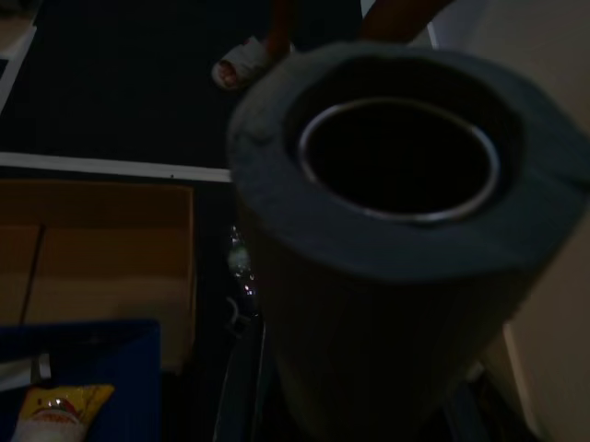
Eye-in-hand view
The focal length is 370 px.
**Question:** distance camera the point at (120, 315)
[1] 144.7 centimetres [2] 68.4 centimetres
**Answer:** 2

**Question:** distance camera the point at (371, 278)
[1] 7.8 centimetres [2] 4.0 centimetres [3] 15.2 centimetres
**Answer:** 2

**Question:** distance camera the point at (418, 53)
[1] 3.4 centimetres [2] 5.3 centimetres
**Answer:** 2

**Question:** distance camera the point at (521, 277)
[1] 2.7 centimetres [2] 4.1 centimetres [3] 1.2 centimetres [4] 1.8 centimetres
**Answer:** 2

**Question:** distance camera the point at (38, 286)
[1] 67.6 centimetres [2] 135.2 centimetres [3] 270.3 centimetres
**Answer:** 1

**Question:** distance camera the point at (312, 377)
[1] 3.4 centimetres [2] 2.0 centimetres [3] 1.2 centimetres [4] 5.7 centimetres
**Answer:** 4

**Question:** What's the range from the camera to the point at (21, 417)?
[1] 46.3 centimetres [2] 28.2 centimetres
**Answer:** 1

